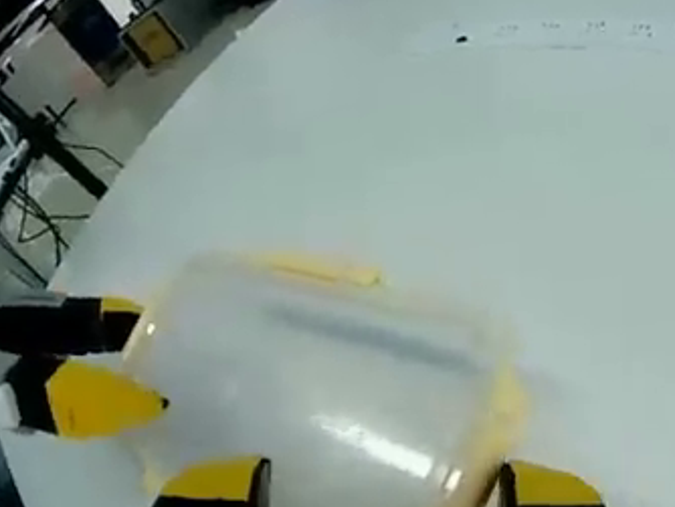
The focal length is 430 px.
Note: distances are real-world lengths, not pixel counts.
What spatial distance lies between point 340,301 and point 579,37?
0.301 metres

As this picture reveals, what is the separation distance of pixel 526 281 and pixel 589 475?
10.1 centimetres

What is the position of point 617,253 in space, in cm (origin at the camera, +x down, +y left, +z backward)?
(0.0, -14.0, -18.1)

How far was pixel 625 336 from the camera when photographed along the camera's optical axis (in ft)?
0.521

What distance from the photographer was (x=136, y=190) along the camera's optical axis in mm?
517

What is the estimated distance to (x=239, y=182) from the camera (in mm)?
386

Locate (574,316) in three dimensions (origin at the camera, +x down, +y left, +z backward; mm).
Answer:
(30, -111, -177)

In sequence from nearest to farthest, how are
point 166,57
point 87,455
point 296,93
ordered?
point 87,455
point 296,93
point 166,57

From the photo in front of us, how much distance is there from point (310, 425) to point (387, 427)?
0.036 m

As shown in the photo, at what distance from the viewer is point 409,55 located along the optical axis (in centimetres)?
38.2

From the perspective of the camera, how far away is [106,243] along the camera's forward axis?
47.7 cm

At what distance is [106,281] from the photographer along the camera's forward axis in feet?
1.378

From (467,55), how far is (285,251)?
0.235 m

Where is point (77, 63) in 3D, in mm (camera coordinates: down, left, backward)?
(-2595, 3635, -4663)

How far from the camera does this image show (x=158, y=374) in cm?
21.2

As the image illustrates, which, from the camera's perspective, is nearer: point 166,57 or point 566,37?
point 566,37

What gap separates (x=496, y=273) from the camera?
21.1 cm

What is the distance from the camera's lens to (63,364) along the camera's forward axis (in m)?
0.145

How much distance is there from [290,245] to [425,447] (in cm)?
17.9

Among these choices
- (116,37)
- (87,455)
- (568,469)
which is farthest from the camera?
(116,37)

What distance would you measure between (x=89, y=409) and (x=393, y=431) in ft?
0.411

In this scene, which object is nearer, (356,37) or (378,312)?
(378,312)

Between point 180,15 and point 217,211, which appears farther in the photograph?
point 180,15
